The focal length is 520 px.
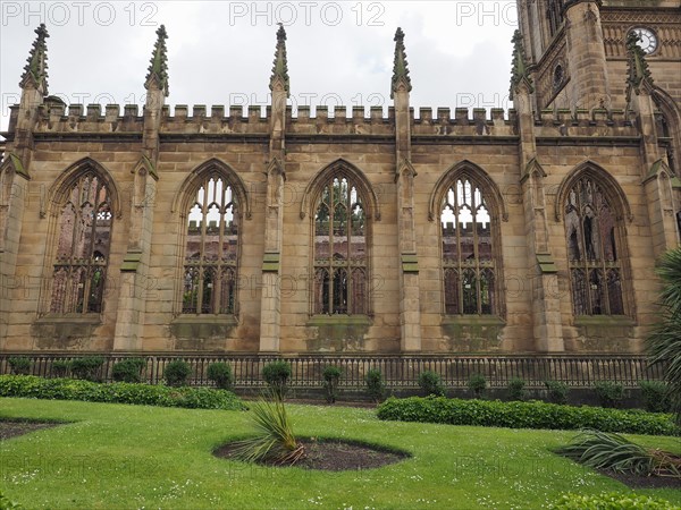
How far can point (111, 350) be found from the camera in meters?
19.3

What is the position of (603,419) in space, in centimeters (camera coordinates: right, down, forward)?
(628, 395, 1248)

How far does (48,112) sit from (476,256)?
18996mm

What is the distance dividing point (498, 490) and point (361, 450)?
3.10 m

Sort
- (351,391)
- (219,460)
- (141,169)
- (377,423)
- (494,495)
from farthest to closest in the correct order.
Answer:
(141,169) > (351,391) > (377,423) > (219,460) > (494,495)

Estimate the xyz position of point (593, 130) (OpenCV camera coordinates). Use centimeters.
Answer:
(1083, -533, 2239)

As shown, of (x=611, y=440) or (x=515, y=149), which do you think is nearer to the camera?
(x=611, y=440)

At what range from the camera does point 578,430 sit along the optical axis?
1213 cm

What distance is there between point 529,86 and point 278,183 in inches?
447

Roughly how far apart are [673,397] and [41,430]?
1178cm

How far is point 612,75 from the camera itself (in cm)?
2856

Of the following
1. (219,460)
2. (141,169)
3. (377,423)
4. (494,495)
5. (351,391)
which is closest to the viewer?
(494,495)

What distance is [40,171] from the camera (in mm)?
21531

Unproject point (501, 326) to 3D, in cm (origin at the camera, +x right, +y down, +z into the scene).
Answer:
(629, 282, 2045)

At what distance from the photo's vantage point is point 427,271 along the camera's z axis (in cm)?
2088

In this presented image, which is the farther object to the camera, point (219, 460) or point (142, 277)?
point (142, 277)

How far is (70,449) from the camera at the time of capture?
867 cm

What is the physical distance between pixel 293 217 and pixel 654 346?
14.5 m

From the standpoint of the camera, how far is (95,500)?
630cm

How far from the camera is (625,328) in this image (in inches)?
806

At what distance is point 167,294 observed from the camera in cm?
2045

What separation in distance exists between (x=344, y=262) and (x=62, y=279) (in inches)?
451

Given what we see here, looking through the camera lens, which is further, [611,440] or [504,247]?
[504,247]
